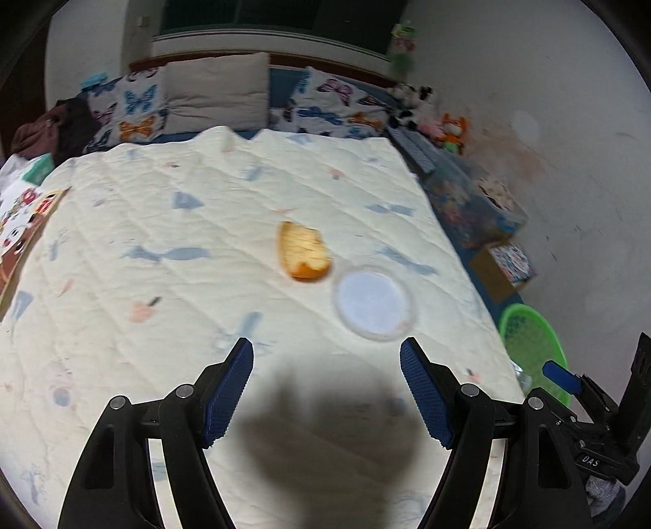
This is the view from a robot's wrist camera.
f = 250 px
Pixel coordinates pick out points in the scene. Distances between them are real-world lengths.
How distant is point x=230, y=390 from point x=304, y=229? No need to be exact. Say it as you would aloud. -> twenty-one centimetres
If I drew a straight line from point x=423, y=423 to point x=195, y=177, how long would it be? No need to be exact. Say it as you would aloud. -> forty-one centimetres
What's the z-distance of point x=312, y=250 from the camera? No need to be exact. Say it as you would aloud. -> twenty-five centimetres
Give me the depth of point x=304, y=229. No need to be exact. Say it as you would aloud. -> twenty-seven centimetres
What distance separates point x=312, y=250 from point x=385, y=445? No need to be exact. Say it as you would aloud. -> nineteen centimetres
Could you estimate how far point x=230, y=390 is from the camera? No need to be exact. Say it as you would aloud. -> eight centimetres
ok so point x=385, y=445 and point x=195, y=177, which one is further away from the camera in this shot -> point x=195, y=177
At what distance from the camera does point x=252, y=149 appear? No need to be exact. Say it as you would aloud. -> thirty-nine centimetres
